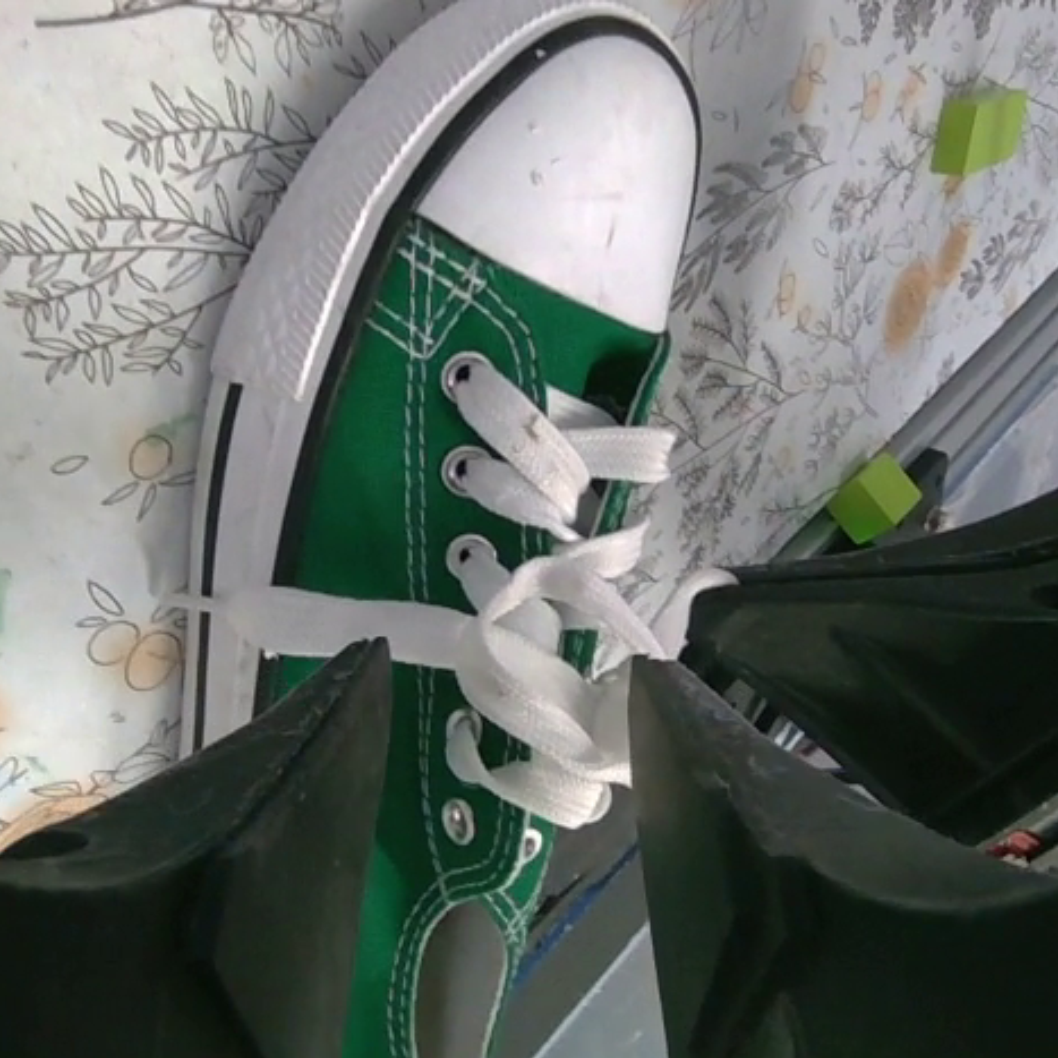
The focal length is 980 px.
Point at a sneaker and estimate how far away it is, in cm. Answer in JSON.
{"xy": [433, 447], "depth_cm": 17.7}
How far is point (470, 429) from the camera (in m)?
0.18
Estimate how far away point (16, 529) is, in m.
0.16
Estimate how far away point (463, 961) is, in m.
0.21
